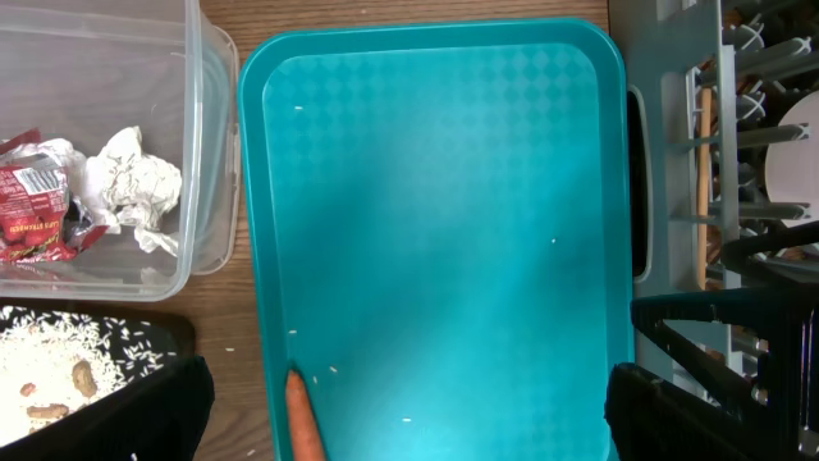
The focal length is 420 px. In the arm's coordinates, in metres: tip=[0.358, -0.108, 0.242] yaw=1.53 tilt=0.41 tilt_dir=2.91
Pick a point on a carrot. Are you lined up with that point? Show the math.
Carrot: pixel (294, 396)
Spot straight below the gripper: (385, 255)
Error right in the picture ≈ -0.073 m
Error up in the picture ≈ -0.111 m
Picture right, in the arm's axes = (cos(yaw), sin(yaw)) = (cos(1.53), sin(1.53)) = (0.041, 0.999)
Picture up, in the arm's axes = (-sin(yaw), cos(yaw)) = (-0.999, 0.041)
Move = error right × picture right + error up × picture up = -0.073 × (0.041, 0.999) + (-0.111) × (-0.999, 0.041) = (0.108, -0.077) m
Target = tip + move = (0.358, -0.108) + (0.108, -0.077) = (0.466, -0.185) m
Length of the move = √(0.108² + (-0.077)²) = 0.133 m
Lined up (within 0.02 m)? 0.133 ≥ 0.02, so no
